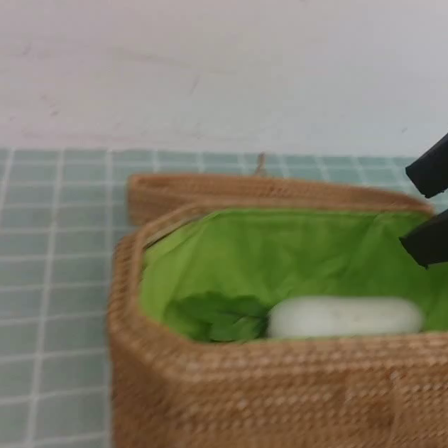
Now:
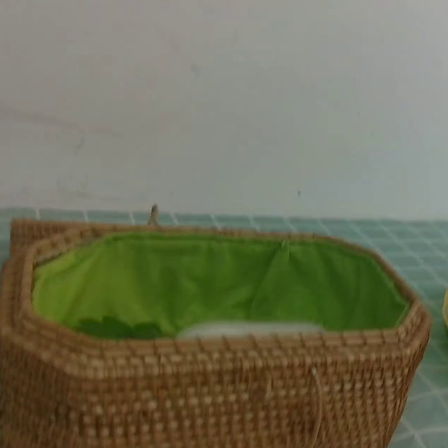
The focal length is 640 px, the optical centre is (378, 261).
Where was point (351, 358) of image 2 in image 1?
[431, 361]
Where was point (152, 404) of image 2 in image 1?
[242, 403]
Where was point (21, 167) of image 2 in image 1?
[137, 112]
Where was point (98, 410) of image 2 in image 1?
[194, 408]
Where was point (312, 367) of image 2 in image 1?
[392, 370]
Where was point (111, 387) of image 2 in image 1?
[206, 389]
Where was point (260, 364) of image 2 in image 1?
[342, 368]
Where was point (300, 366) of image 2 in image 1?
[381, 369]
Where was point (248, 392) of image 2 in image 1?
[330, 393]
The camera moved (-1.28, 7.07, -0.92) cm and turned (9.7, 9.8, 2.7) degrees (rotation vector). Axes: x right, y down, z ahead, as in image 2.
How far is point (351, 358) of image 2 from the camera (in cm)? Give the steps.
In image 1: (431, 361)
Lens distortion: small
Corrected for the turn = (431, 361) rotated by (-9.7, -9.8, -2.7) degrees = (328, 476)
Parallax in y = 476 − 358 = 118 px
Pixels from centre = 476 − 261 = 215 px
Depth = (focal length × move down − pixels from centre × move ahead) / parallax = (640 × 7.07 − 215 × (-0.92)) / 118 = (4524.8 − (-197.8)) / 118 = 4722.6 / 118 = 40.0 cm
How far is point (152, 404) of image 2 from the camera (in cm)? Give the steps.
In image 1: (242, 403)
Lens distortion: small
Corrected for the turn = (242, 403) rotated by (-9.7, -9.8, -2.7) degrees = (121, 544)
Parallax in y = 544 − 404 = 140 px
Pixels from centre = 544 − 261 = 283 px
Depth = (focal length × move down − pixels from centre × move ahead) / parallax = (640 × 7.07 − 283 × (-0.92)) / 140 = (4524.8 − (-260.36)) / 140 = 4785.16 / 140 = 34.2 cm
